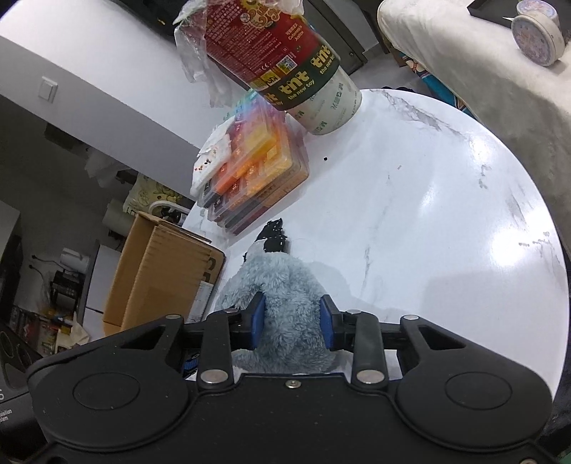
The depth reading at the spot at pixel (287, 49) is 20.6cm.
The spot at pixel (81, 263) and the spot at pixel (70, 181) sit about 76.0cm from each other.
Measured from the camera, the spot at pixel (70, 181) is 164.7cm away.
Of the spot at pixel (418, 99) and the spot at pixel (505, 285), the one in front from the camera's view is the spot at pixel (505, 285).
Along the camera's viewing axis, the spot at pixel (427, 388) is 4.8cm out.
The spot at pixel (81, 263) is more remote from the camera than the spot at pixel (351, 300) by 131.8cm.
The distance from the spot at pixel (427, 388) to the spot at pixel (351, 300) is 14.5cm.
